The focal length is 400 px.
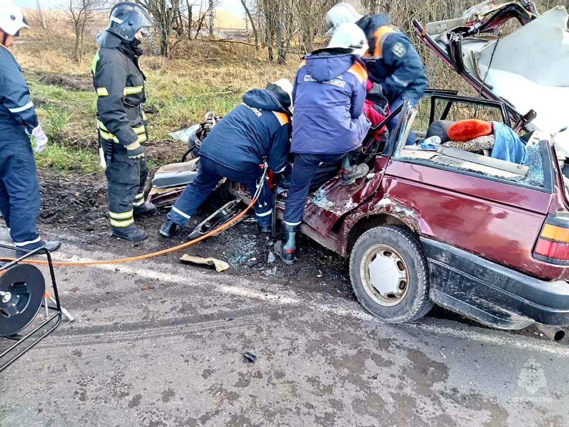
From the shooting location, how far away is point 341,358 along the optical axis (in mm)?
2662

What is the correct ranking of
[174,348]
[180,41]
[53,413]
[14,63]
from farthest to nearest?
[180,41], [14,63], [174,348], [53,413]

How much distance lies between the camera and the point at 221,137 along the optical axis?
12.0ft

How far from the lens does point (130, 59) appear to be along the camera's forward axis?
3.82m

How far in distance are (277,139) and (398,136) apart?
112 centimetres

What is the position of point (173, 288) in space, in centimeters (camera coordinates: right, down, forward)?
(-93, 63, 338)

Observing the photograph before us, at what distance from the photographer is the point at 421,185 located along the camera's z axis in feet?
8.88

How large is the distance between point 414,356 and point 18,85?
147 inches

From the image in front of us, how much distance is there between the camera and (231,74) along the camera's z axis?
13688mm

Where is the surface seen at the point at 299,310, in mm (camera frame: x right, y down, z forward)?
(120, 758, 3148)

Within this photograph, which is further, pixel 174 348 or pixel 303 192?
pixel 303 192

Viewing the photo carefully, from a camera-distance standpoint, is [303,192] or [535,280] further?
[303,192]

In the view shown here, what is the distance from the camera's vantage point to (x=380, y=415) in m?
2.26

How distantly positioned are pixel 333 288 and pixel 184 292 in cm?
126

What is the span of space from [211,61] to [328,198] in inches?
575

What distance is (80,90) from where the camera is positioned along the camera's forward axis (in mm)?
10812

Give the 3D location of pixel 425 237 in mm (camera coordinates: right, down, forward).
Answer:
(932, 159, 2670)

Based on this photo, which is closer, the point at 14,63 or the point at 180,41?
the point at 14,63

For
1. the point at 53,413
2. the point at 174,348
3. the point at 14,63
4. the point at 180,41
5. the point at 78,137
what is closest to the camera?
the point at 53,413

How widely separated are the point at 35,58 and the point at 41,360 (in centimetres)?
1560

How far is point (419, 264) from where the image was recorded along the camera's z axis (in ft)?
8.87

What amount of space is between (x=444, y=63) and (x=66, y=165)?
686 centimetres

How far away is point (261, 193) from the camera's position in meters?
3.99
